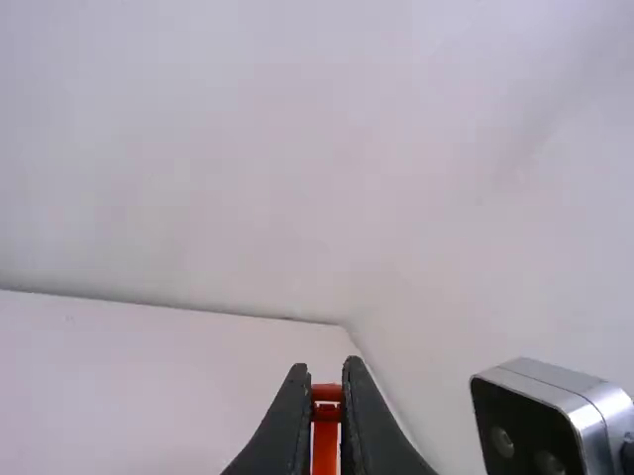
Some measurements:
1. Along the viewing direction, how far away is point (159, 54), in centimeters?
Depth: 37.0 cm.
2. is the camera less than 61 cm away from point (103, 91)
Yep.
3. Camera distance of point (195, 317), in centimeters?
I'd estimate 64.2 cm.
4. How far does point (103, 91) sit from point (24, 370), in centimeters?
Estimated: 29.4 cm.
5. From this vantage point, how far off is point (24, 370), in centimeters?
Estimated at 39.4 cm.
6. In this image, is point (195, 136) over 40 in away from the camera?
Nope.
